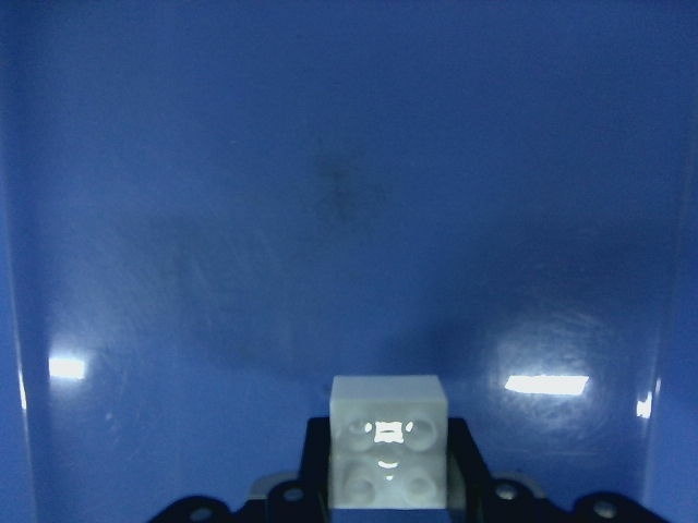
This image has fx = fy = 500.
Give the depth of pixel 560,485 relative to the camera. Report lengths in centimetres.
The depth is 17.7 centimetres.
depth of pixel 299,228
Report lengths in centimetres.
Depth: 16.6 centimetres.
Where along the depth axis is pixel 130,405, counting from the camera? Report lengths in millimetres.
About 181 millimetres.
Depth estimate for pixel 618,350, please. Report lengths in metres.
Depth: 0.168 metres.
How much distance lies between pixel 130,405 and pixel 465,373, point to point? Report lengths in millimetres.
Best guess: 119 millimetres.
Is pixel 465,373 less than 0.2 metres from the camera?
yes
